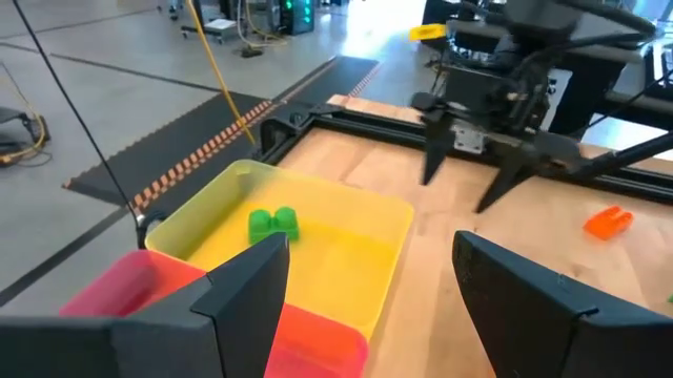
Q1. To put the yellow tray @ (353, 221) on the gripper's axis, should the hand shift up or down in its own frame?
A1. Down.

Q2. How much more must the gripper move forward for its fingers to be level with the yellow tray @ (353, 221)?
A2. 32.1 cm.

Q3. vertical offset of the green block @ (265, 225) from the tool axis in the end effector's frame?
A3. 12.9 cm down.

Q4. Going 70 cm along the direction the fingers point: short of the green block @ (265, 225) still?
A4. No.

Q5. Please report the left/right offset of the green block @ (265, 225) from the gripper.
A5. 10.3 cm to the left.

